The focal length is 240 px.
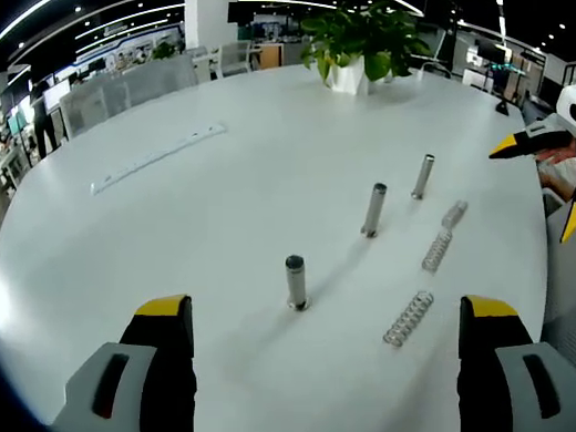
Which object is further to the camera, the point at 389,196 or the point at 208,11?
the point at 208,11

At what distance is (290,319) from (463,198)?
0.891 feet

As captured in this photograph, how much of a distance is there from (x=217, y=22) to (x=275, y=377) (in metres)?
5.708

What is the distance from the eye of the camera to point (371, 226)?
0.709ft

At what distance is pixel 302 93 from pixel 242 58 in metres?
2.655

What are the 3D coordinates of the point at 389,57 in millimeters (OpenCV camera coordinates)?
(256, -421, 473)

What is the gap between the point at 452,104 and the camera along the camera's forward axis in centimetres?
61.5

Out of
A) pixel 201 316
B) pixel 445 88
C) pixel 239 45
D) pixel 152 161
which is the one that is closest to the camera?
pixel 201 316

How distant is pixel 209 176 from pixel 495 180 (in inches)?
18.43

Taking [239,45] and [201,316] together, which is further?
[239,45]

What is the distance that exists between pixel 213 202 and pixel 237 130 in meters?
0.216

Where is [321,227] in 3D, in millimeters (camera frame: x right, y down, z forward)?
(34, 12, 239)

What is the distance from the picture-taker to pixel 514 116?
2.112 ft

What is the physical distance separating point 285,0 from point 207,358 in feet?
21.712

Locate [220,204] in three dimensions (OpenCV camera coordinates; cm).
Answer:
(-8.1, -1.3, 27.4)

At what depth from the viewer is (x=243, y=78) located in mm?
890

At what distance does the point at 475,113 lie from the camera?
569 millimetres

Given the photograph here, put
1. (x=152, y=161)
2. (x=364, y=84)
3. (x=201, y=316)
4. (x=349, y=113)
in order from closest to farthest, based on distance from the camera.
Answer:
(x=201, y=316) < (x=152, y=161) < (x=349, y=113) < (x=364, y=84)

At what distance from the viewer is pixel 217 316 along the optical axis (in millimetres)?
175

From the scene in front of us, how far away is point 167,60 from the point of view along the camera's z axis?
76.1 centimetres

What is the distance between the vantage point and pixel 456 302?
158 millimetres

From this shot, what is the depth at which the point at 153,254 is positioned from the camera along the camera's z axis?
8.71 inches

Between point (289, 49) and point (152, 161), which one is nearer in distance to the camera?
point (152, 161)
